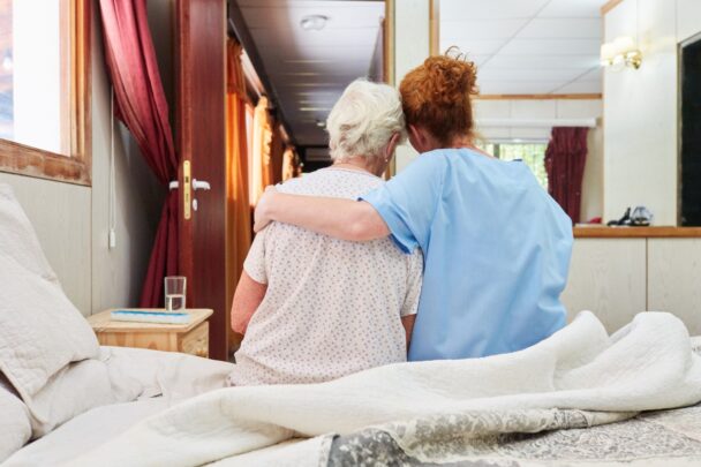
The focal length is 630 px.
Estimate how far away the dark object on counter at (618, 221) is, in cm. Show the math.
Edge pixels: (606, 225), (631, 207)
Actual size ~ 17.4 cm
Size in the image = sqrt((631 - 606)**2 + (225 - 207)**2) = 31 px
Depth = focal length * actual size / size in the image = 630 * 17.4 / 31 = 353.6 cm
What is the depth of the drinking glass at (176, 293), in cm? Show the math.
Edge pixels: (175, 275), (175, 311)
Actual size ~ 13.0 cm
Size in the image = 311 - 275 = 36 px
Depth = focal length * actual size / size in the image = 630 * 13.0 / 36 = 227.5 cm
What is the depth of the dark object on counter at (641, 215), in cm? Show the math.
Edge pixels: (630, 215), (653, 215)
Actual size ~ 13.1 cm
Size in the image = 653 - 630 = 23 px
Depth = focal length * actual size / size in the image = 630 * 13.1 / 23 = 358.8 cm
